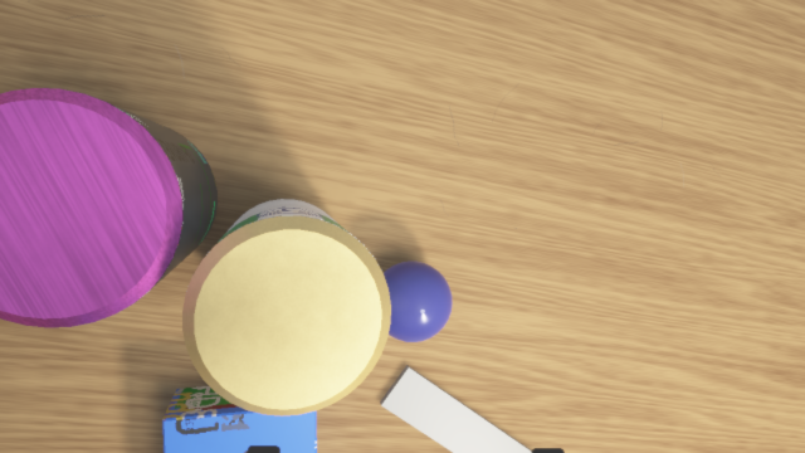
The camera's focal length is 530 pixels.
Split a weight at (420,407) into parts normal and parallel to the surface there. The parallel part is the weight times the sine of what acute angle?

0 deg

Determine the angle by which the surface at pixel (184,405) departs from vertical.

0 deg

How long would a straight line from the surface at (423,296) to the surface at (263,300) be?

11 cm

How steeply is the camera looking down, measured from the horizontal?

76 deg

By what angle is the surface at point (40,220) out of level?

0 deg

